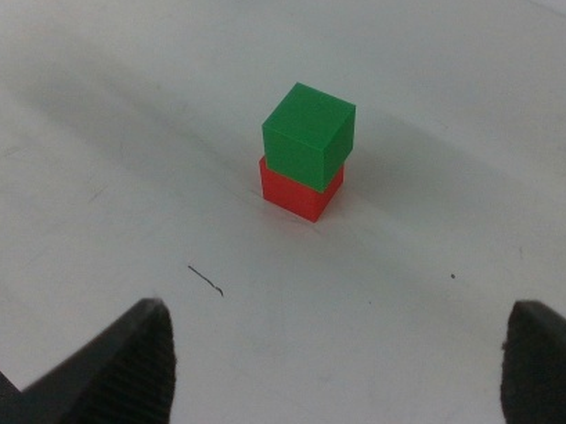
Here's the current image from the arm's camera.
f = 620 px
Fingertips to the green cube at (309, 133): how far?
approx 32.6 cm
